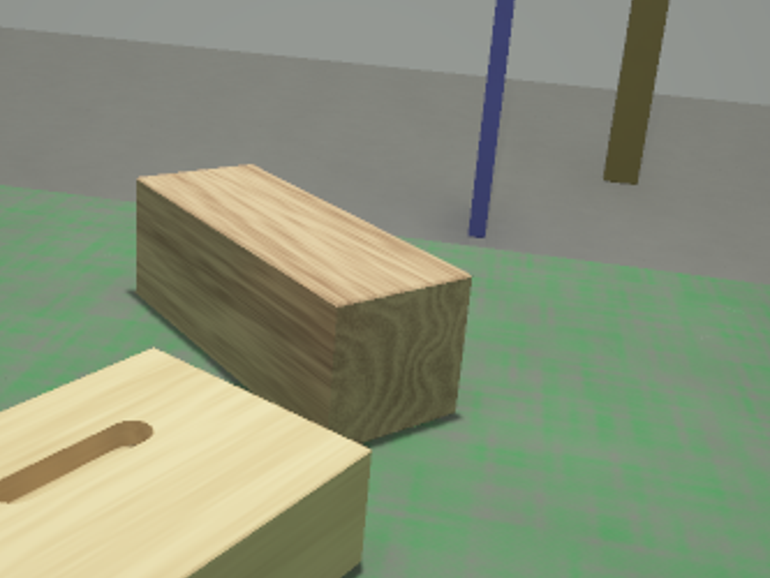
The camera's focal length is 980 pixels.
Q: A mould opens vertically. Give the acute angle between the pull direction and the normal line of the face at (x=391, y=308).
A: ~90 deg
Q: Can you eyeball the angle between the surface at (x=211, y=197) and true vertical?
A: ~90 deg
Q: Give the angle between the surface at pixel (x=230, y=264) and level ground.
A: ~90 deg
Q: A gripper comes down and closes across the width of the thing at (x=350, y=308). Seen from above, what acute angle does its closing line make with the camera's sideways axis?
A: ~40 deg
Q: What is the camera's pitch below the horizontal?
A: ~23 deg
